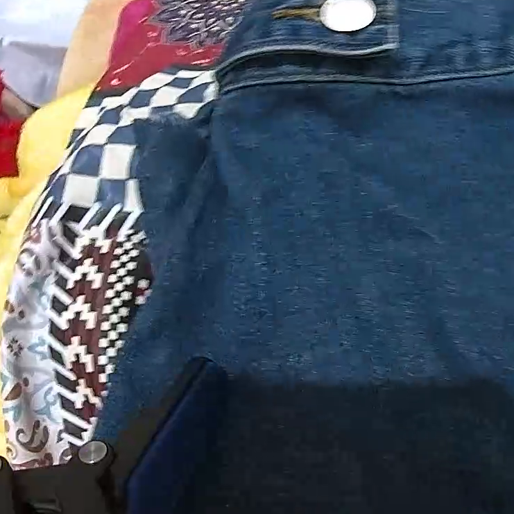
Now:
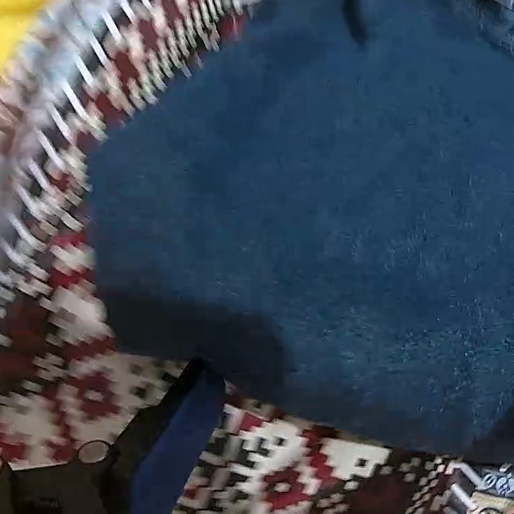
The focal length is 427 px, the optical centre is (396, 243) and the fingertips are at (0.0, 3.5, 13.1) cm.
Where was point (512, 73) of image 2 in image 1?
[448, 115]
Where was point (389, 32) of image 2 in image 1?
[274, 183]
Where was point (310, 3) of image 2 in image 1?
[182, 219]
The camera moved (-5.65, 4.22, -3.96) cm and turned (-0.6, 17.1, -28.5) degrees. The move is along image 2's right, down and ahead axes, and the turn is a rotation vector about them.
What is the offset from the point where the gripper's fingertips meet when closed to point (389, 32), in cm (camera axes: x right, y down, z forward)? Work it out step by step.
In image 1: (274, 183)
Lens distortion: large, but it mostly cancels out here
With the camera's turn undone = (274, 183) rotated by (0.6, -17.1, 28.5) degrees = (178, 79)
Shift in x = 178 - 389 = -211 px
Pixels from centre = 178 - 396 = -218 px
Depth = (focal length * move right - pixels from centre * move ahead) / shift = (427 * (-5.65) - (-218) * (-3.96)) / (-211) = (-2412.55 - 863.28) / (-211) = -3275.83 / (-211) = 15.5 cm
Right of the camera: about -0.3 cm
Down from the camera: about -8.4 cm
From the fingertips = (right, down, depth) - fingertips = (-0.3, -8.4, 15.5) - (0.0, 3.5, 13.1) = (-0.3, -11.9, 2.4) cm
If I closed now, would that point be between the fingertips? no
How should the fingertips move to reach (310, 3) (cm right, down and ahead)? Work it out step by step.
In image 1: (182, 219)
Lens distortion: large, but it mostly cancels out here
With the camera's turn undone = (182, 219) rotated by (0.6, -17.1, 28.5) degrees = (45, 52)
Shift in x = 45 - 310 = -265 px
Pixels from centre = 45 - 396 = -351 px
Depth = (focal length * move right - pixels from centre * move ahead) / shift = (427 * (-5.65) - (-351) * (-3.96)) / (-265) = (-2412.55 - 1389.96) / (-265) = -3802.51 / (-265) = 14.3 cm
Right of the camera: about -3.3 cm
Down from the camera: about -9.2 cm
From the fingertips = (right, down, depth) - fingertips = (-3.3, -9.2, 14.3) - (0.0, 3.5, 13.1) = (-3.3, -12.7, 1.2) cm
If I closed now, would that point be between the fingertips? no
